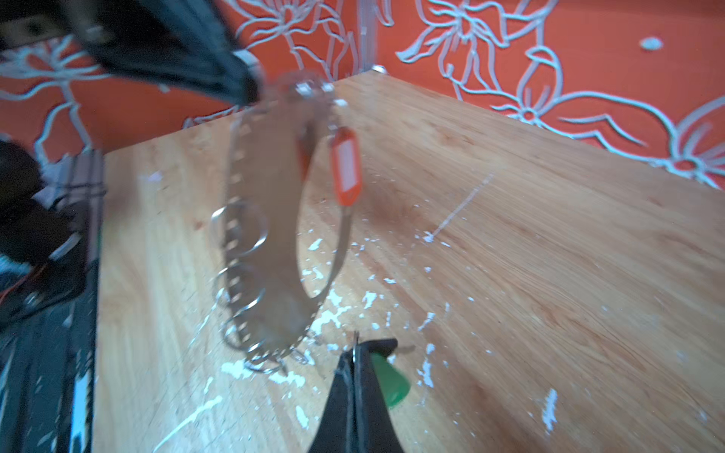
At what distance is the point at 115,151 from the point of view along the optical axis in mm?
531

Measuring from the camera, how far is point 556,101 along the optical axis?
18.77 inches

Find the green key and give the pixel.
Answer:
(392, 381)

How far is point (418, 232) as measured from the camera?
12.71 inches

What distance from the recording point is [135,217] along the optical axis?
0.378 meters

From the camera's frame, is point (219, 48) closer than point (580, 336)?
Yes

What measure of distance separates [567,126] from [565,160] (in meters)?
0.121

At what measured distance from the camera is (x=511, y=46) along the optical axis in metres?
0.500

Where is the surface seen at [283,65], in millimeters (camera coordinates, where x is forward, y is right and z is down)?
(697, -196, -399)

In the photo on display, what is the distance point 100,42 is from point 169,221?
315 millimetres

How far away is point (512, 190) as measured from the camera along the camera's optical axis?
0.367 metres

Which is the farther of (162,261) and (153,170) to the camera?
(153,170)

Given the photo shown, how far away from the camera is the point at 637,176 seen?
37.0 centimetres

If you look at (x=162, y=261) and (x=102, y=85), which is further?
(x=102, y=85)

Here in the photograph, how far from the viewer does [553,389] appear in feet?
0.656

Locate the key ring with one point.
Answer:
(275, 235)

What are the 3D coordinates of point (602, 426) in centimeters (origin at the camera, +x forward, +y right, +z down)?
(18.3, 17.9, 13.8)

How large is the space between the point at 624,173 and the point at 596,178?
0.046 m

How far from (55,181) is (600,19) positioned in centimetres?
95.7
